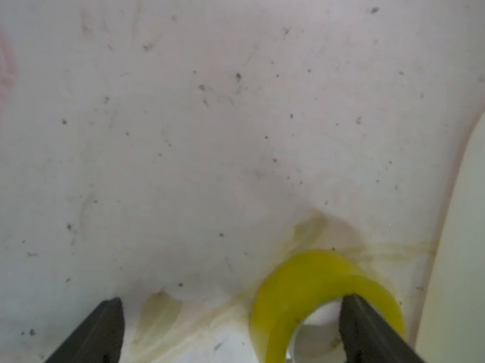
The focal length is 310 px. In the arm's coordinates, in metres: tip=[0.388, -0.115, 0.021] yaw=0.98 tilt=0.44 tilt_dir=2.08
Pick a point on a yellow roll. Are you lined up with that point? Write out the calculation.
Yellow roll: at (316, 277)
Spot straight below the gripper: (226, 299)
Gap right in the image: about 0.028 m
Gap up in the image: about 0.008 m
Image right, in the arm's axes = (cos(yaw), sin(yaw)) = (cos(0.98), sin(0.98)) = (0.557, 0.830)
Image up, in the arm's axes = (-sin(yaw), cos(yaw)) = (-0.830, 0.557)
Move = gap right * image right + gap up * image up = 0.028 * (0.557, 0.830) + 0.008 * (-0.830, 0.557) = (0.009, 0.028) m
Goal = tip + move = (0.388, -0.115) + (0.009, 0.028) = (0.397, -0.087) m
Distance to move = sqrt(0.009^2 + 0.028^2) = 0.029 m
Lined up (within 0.02 m)? 0.029 >= 0.02, so no
